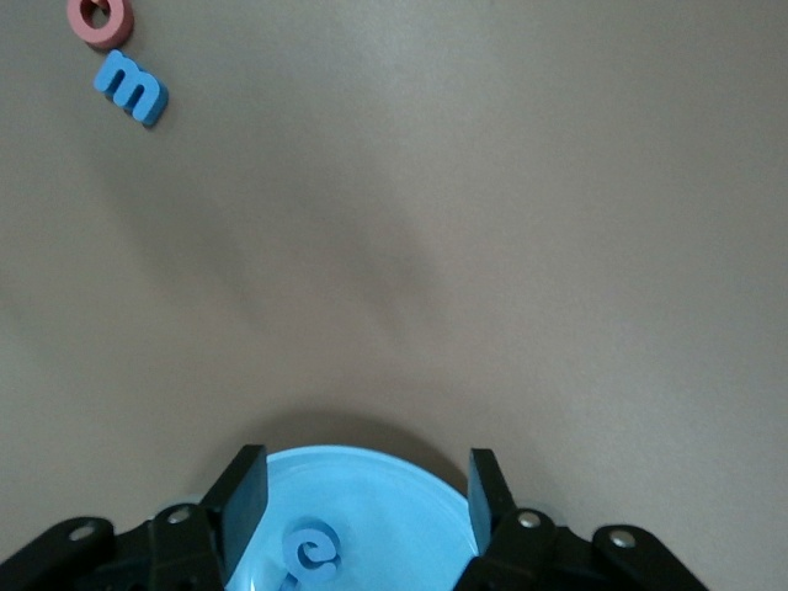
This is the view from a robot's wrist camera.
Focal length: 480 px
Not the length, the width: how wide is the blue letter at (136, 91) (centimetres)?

2.3 centimetres

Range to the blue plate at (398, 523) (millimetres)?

260 millimetres

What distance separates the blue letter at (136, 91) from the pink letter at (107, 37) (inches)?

1.2 inches

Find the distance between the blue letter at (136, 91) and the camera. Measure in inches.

10.0 inches

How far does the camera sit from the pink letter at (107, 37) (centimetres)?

25.2 centimetres

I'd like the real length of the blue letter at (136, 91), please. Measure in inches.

1.5 inches

